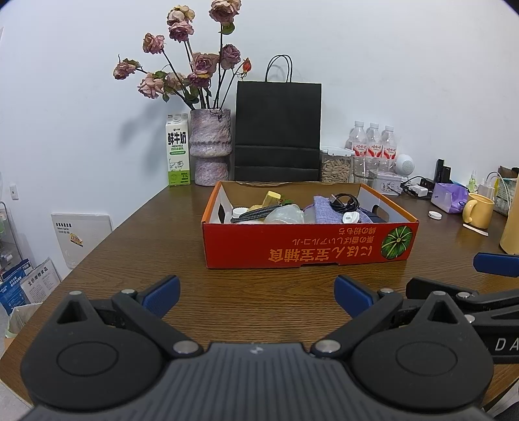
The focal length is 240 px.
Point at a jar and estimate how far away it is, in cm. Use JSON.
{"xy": [336, 165], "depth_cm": 70.6}
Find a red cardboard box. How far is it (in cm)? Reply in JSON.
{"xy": [292, 249], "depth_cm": 32.0}
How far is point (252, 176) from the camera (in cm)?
72.2
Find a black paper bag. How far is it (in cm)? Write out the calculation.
Pixel: (278, 130)
Endpoints: (233, 131), (320, 131)
Span in the image = 320 − 233 = 87 px
True span ≈ 25.5 cm
Depth = focal length × true span ÷ span in the image = 240 × 25.5 ÷ 87 = 70.3 cm
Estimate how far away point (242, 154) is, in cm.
70.2
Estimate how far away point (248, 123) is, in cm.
67.1
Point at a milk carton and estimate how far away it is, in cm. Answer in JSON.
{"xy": [177, 149], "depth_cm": 71.2}
